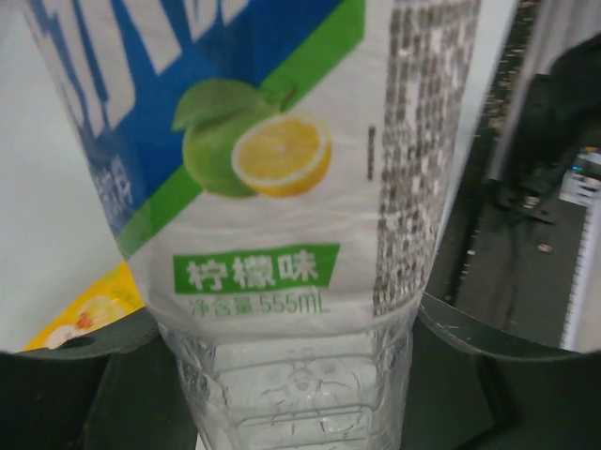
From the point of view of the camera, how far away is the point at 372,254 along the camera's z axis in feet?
0.230

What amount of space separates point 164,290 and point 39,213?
1.558 ft

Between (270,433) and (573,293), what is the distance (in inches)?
17.35

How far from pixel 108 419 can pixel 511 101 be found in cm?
56.3

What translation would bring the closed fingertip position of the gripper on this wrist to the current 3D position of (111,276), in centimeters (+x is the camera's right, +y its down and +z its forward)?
(-18.6, 2.9, 20.7)

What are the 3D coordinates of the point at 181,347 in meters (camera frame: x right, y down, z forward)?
(-0.027, 0.026, 0.081)

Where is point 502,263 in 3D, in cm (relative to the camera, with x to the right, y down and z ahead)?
(22.7, 4.1, 41.5)

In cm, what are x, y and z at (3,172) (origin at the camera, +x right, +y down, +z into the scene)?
(-37.8, -6.9, 45.7)

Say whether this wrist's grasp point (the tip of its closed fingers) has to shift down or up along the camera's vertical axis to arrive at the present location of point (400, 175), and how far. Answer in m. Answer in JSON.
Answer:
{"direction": "up", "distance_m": 0.027}

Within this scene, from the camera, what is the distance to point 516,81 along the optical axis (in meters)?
0.495

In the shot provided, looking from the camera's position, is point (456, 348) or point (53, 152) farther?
point (53, 152)

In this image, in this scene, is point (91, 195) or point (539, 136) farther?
point (91, 195)

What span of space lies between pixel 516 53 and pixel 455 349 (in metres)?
0.580

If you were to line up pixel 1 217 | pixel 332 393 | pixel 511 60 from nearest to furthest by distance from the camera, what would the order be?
pixel 332 393
pixel 1 217
pixel 511 60

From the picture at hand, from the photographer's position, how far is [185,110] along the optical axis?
0.054 meters

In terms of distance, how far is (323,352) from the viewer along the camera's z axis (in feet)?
0.258

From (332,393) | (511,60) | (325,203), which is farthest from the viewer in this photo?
(511,60)

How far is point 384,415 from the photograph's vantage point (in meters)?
0.093

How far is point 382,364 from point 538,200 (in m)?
0.430

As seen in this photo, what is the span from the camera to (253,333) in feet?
0.244

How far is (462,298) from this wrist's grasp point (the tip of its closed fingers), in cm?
32.0

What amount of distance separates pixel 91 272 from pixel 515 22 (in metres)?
0.658

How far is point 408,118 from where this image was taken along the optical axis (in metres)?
0.059

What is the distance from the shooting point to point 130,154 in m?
0.057

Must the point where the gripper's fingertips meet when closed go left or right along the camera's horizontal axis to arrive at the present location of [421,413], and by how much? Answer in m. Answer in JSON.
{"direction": "right", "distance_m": 0.031}

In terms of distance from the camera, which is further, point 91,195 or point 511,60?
point 511,60

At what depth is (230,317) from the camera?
0.072m
